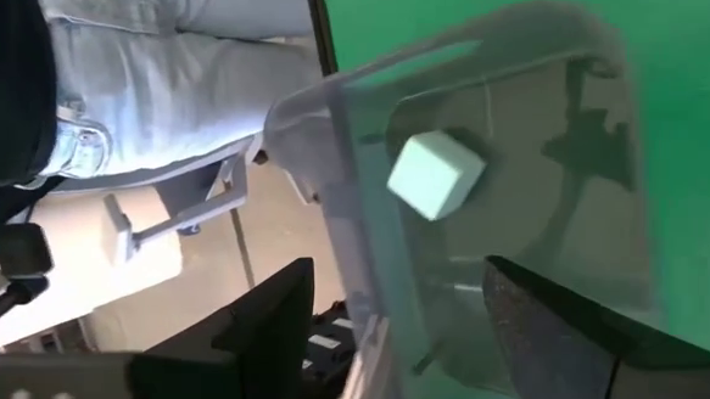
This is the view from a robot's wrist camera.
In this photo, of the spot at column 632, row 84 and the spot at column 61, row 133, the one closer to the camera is the spot at column 632, row 84.
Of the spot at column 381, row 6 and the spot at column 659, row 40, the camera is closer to the spot at column 659, row 40.
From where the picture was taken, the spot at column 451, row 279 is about 0.24 m away.
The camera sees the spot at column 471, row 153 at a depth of 0.21 m.
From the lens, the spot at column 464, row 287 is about 0.23 m away.
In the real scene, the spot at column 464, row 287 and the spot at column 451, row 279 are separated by 0.01 m, point to point.
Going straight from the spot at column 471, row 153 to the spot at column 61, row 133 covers 0.46 m.
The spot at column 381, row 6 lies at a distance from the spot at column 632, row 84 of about 0.13 m.
